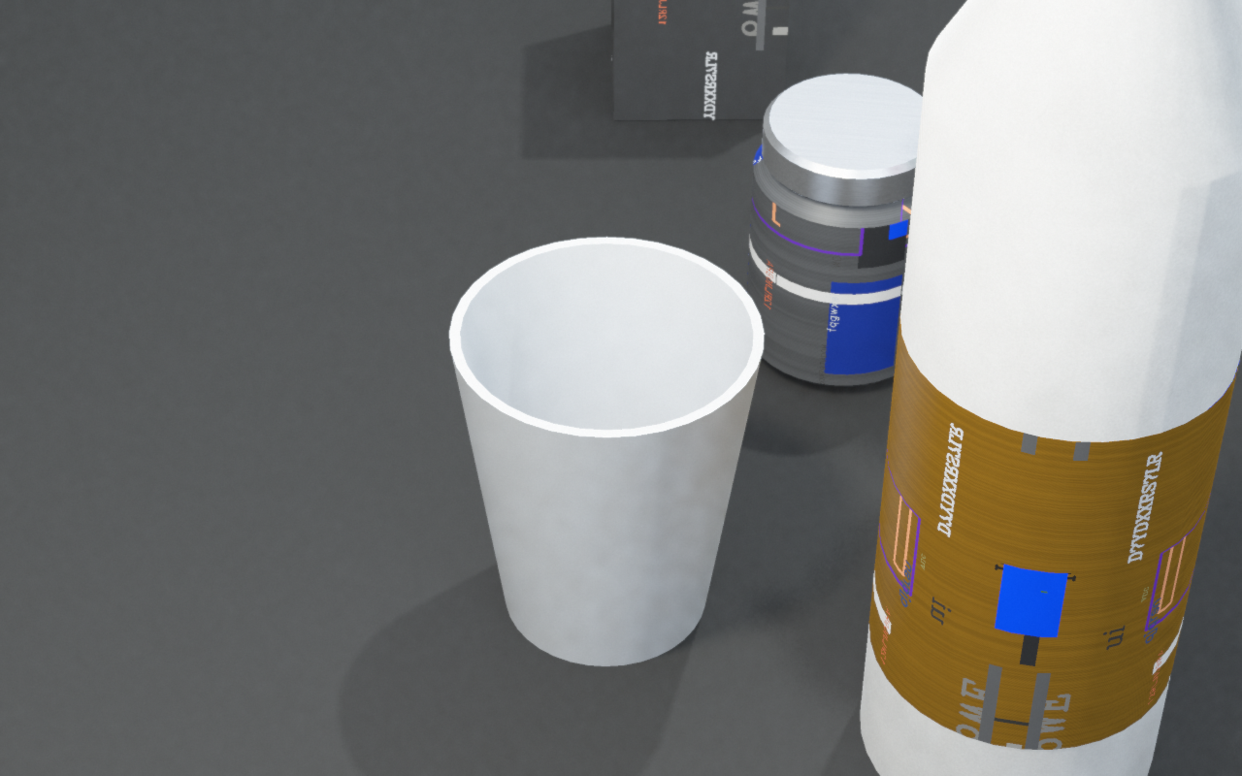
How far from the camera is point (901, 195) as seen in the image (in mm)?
827

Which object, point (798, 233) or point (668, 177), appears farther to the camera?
point (668, 177)

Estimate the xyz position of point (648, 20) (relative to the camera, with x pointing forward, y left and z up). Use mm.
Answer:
(972, -11, 141)

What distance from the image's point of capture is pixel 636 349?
0.785 metres

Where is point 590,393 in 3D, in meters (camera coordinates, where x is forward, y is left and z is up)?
(0.795, 0.010, -0.002)

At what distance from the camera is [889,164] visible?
0.820 m

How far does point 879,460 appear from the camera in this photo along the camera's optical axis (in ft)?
2.795

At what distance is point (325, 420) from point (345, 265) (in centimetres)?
8.7

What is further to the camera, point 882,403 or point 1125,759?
point 882,403

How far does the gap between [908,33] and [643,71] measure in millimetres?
131

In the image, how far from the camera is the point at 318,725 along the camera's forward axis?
0.760 metres

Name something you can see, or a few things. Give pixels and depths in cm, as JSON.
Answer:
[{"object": "cup", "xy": [603, 498], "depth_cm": 71.9}]

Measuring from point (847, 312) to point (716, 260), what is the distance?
0.315 feet

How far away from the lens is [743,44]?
979 millimetres

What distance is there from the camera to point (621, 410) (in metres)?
0.799

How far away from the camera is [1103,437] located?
62.6 centimetres

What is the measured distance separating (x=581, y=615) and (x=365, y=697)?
7.1 centimetres

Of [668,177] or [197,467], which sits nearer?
[197,467]
